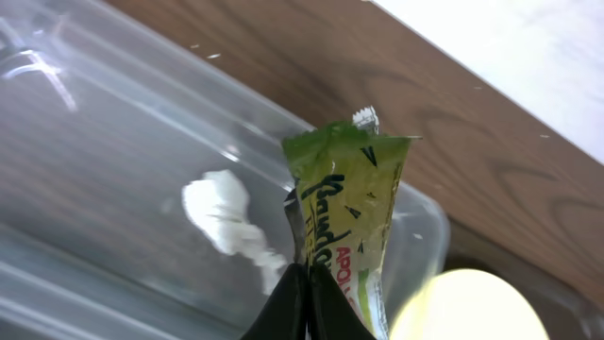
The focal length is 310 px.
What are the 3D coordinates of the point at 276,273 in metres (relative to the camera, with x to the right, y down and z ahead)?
(-0.023, 0.081, 0.243)

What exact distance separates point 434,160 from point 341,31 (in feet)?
0.546

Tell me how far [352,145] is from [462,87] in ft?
1.055

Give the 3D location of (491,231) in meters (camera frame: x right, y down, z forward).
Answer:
(0.199, 0.065, 0.324)

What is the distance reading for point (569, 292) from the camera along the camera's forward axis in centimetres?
33.4

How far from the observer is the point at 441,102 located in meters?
0.342

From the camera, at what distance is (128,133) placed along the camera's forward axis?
23.3cm

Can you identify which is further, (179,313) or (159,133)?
(159,133)

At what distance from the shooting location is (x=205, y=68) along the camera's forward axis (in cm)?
26.5

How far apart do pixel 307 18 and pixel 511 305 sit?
343mm

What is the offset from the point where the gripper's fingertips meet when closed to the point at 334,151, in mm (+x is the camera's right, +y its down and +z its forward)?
(11, -40, 4)

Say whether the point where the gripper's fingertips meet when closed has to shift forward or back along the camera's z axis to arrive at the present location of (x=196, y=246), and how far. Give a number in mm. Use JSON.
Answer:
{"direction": "forward", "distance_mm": 134}

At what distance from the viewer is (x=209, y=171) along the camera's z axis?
0.805 ft

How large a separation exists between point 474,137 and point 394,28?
152 mm

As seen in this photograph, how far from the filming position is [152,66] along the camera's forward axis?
252 mm

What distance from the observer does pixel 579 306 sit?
1.106ft

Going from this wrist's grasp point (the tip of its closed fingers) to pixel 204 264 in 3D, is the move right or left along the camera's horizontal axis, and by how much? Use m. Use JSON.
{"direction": "left", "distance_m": 0.074}

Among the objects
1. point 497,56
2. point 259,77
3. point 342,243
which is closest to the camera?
point 342,243

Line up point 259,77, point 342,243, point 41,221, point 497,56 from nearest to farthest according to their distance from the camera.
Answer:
point 342,243, point 41,221, point 259,77, point 497,56

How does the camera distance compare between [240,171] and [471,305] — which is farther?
[471,305]

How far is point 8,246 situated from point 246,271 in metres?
0.154

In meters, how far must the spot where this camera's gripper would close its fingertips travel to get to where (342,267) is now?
0.017

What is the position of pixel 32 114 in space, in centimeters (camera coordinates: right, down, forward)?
(-19.4, -4.0, 21.6)

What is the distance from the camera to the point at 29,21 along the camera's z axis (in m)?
0.222

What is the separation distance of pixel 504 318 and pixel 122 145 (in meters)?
0.369

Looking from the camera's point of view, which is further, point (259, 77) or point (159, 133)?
point (259, 77)

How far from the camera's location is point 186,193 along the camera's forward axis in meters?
0.233
